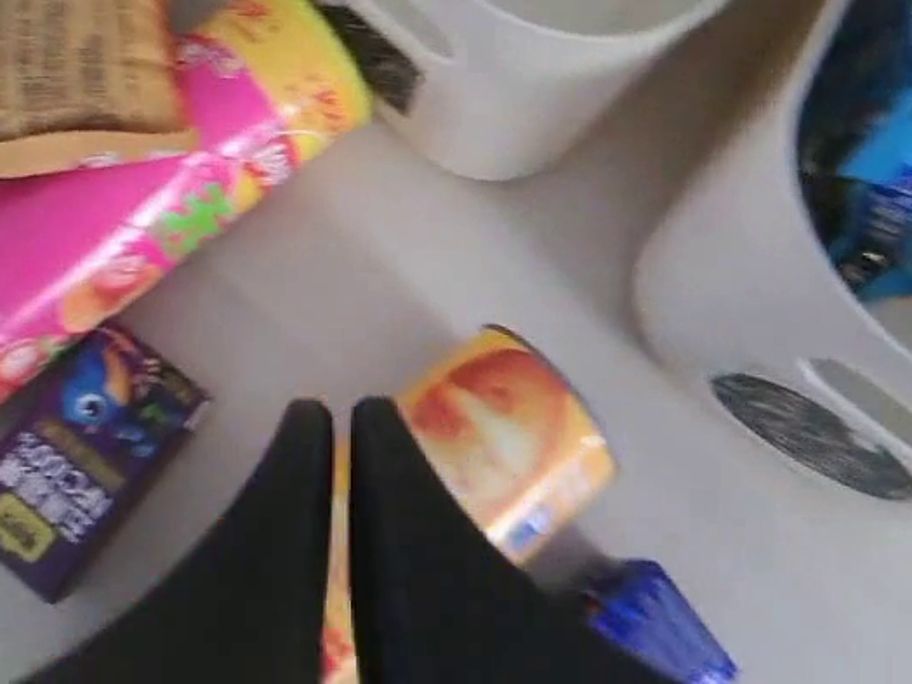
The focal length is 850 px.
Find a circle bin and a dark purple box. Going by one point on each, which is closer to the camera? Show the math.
Circle bin: at (747, 311), depth ≈ 26.9 cm
Dark purple box: at (52, 492), depth ≈ 29.6 cm
Comparison: 26.9 < 29.6
Answer: circle bin
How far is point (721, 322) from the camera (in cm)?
29.0
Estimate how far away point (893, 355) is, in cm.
22.0
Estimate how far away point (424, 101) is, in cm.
32.0
